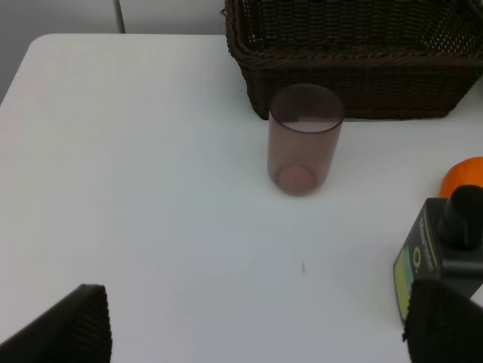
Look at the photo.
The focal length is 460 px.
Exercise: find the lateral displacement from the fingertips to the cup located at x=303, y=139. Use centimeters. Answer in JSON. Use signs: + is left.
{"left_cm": -5}
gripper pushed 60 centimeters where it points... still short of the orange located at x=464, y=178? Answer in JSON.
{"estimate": false}
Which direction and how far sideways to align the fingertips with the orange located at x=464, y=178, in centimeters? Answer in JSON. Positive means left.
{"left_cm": -20}
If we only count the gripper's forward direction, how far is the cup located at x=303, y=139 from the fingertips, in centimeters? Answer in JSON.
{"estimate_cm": 28}
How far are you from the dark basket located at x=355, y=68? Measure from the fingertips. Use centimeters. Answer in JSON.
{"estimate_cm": 39}
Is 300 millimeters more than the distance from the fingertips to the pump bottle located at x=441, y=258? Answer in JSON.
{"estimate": true}
